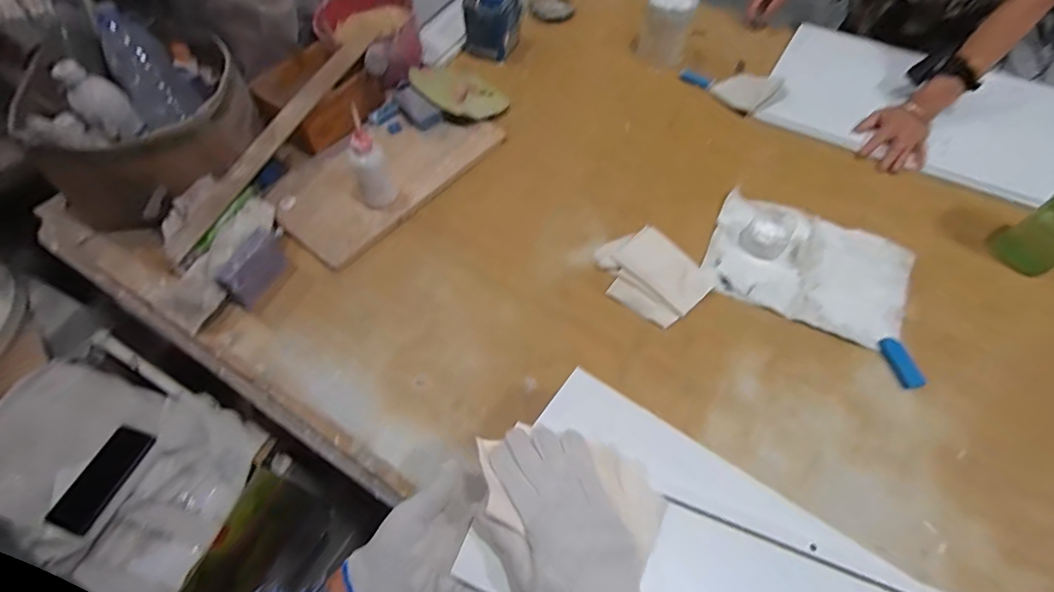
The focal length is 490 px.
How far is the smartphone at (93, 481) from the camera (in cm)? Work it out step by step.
Edges: (139, 430), (61, 528)
True size across the line of sight ≈ 20.5 cm
Size in pixels = √((139 − 61)² + (528 − 430)²) = 125 px
Distance from the camera = focal length × true size / size in pixels = 490 × 20.5 / 125 = 80.4 cm
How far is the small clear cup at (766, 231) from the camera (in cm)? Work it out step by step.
Edges: (784, 214), (749, 254)
True size across the line of sight ≈ 8.2 cm
Size in pixels = √((784 − 749)² + (254 − 214)²) = 53 px
Distance from the camera = focal length × true size / size in pixels = 490 × 8.2 / 53 = 75.8 cm
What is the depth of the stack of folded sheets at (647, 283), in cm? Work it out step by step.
Edges: (604, 243), (685, 315)
True size across the line of sight ≈ 15.9 cm
Size in pixels = √((685 − 604)² + (315 − 243)²) = 108 px
Distance from the camera = focal length × true size / size in pixels = 490 × 15.9 / 108 = 72.1 cm
